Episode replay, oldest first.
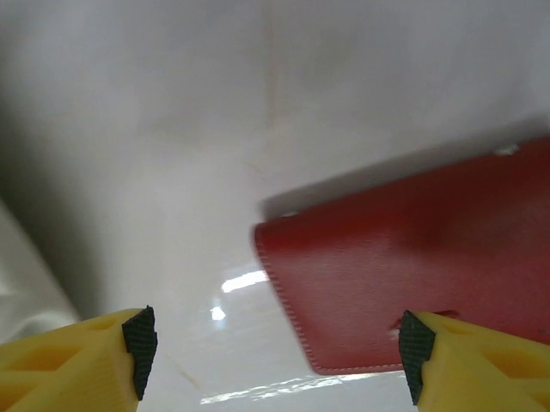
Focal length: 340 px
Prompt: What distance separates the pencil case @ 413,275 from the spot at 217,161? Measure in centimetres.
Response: 8.3 cm

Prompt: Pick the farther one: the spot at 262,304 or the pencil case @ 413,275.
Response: the spot at 262,304

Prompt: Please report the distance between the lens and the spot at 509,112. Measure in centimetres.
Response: 10.3 cm

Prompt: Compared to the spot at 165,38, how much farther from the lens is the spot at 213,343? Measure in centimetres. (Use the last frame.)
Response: 5.4 cm

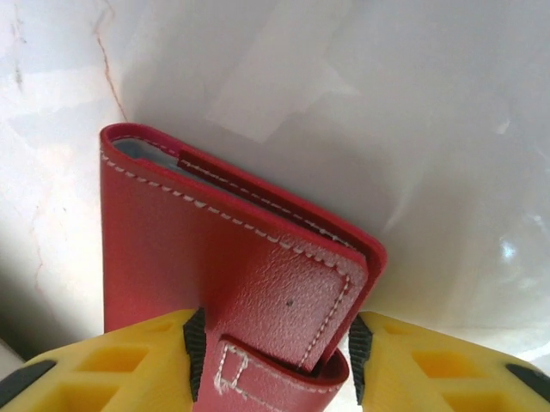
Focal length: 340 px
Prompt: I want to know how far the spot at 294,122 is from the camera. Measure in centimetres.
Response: 7.6 cm

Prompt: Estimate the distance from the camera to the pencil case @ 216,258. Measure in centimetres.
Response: 8.0 cm

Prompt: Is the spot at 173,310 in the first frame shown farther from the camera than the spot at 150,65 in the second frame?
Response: yes

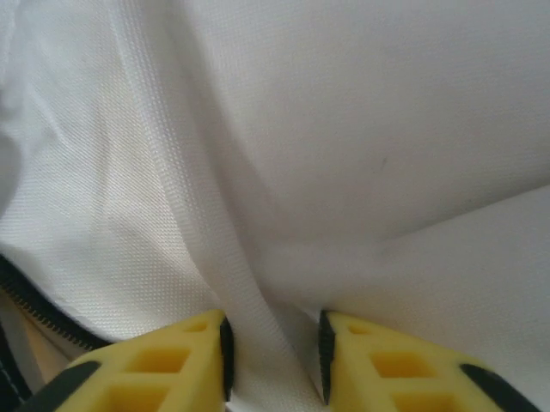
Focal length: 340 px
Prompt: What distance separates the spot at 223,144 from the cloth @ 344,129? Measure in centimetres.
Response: 3.7 cm

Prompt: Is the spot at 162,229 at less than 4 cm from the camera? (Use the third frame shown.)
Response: no

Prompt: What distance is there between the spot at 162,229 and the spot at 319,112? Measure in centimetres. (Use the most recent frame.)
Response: 5.9 cm

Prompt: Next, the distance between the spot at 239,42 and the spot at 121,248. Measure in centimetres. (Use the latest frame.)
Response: 7.1 cm

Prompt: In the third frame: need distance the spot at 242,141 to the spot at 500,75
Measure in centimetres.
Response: 7.6 cm

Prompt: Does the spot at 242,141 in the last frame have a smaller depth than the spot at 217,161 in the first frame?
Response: yes

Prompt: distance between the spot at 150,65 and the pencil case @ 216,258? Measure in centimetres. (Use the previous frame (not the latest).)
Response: 5.0 cm

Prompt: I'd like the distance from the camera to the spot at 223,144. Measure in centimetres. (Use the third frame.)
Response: 10.4 cm

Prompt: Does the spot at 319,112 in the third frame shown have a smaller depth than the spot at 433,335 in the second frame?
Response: no

